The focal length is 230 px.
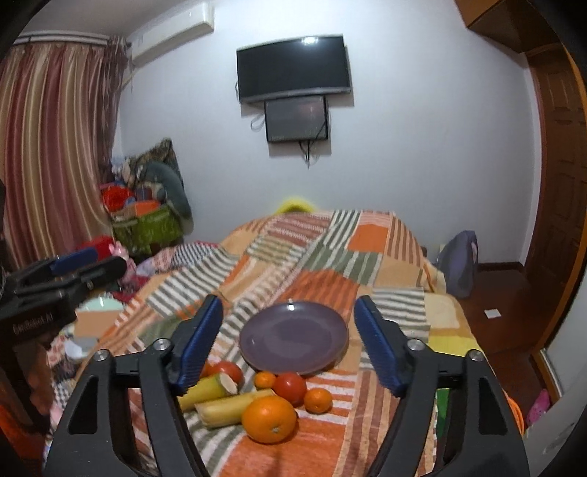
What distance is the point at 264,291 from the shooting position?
503mm

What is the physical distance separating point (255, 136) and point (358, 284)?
125.1 cm

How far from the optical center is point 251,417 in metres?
0.190

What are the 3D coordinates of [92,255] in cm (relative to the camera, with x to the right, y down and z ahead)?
(-20.0, 1.3, 16.9)

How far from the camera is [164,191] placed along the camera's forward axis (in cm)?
152.1

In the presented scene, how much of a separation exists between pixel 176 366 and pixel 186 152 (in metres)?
1.806

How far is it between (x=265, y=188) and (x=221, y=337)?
50.29 inches

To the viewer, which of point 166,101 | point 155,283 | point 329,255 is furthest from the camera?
point 166,101

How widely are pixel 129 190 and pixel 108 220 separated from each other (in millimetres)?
300

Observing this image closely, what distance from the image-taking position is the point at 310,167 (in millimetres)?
1416

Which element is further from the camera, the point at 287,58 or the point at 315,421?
the point at 287,58

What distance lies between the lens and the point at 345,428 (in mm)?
209

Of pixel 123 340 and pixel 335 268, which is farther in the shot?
pixel 335 268

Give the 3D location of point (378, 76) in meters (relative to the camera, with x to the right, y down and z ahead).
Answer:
(0.580, -1.062, 1.067)

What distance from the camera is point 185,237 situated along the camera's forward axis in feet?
6.035

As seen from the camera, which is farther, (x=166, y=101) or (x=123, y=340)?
(x=166, y=101)

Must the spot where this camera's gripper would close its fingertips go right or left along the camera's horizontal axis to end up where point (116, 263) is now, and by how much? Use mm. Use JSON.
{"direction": "left", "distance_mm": 126}

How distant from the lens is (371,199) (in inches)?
55.24

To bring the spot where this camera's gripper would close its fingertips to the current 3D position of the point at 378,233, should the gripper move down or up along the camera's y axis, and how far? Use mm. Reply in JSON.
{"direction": "up", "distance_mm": 70}

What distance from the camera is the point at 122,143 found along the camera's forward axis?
1609mm

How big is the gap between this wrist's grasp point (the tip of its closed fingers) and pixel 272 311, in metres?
0.333

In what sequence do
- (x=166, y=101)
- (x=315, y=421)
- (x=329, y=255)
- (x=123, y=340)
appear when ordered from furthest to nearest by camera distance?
(x=166, y=101) > (x=329, y=255) > (x=123, y=340) > (x=315, y=421)

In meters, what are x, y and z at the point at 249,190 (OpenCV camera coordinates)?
(-0.266, -0.374, 1.563)

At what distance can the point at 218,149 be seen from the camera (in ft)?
4.879

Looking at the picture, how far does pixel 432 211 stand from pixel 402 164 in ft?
1.283

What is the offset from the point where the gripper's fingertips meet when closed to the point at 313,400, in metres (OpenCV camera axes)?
(0.033, 0.161, 0.106)

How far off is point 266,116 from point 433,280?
1280 millimetres
